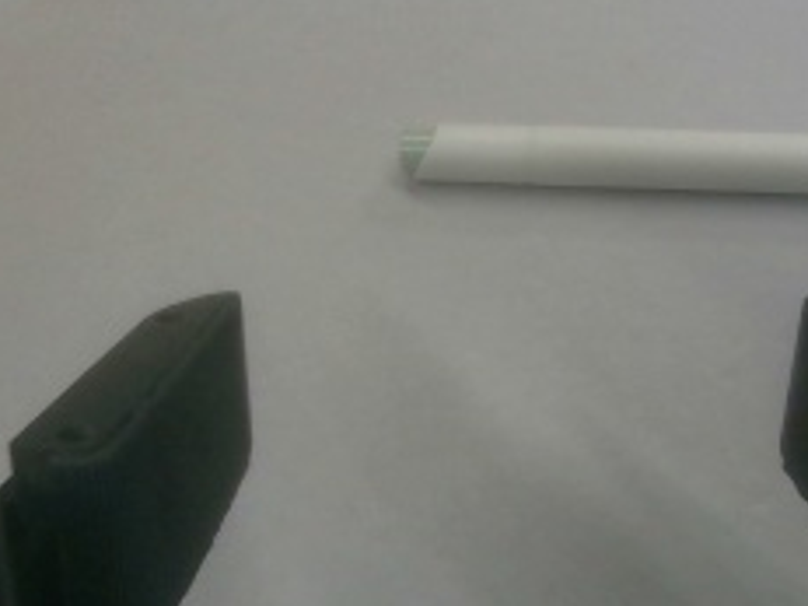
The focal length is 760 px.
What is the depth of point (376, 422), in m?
0.14
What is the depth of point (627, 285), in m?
0.15
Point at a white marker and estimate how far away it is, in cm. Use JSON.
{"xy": [764, 169], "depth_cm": 15.6}
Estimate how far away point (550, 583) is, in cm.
12.4
